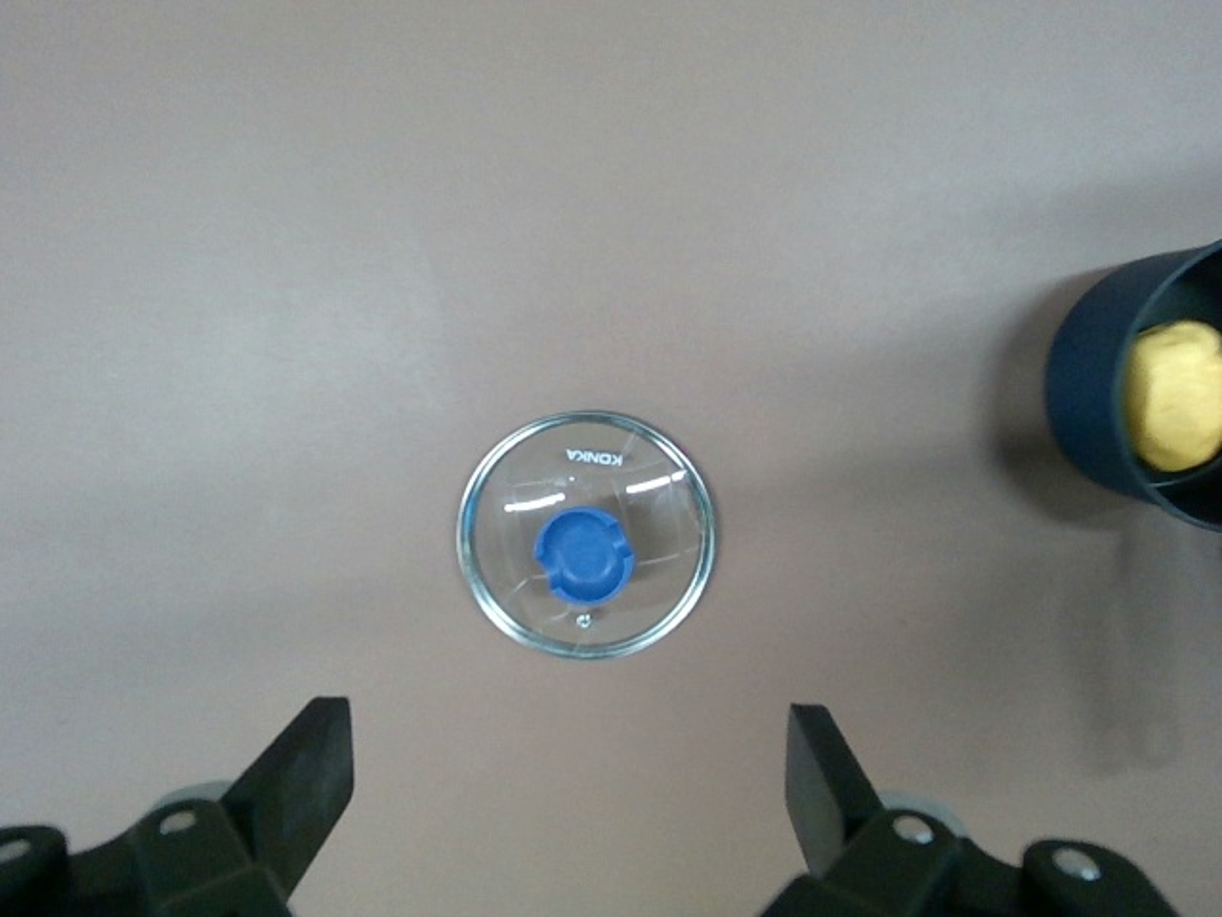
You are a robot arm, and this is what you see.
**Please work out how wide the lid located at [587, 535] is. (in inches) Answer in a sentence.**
The span of the lid located at [587, 535] from edge to edge is 6.8 inches.

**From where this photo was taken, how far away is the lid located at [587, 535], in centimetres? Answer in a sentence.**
The lid located at [587, 535] appears at a camera distance of 45.0 centimetres.

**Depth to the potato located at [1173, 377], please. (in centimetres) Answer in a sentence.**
The potato located at [1173, 377] is at a depth of 42.8 centimetres.

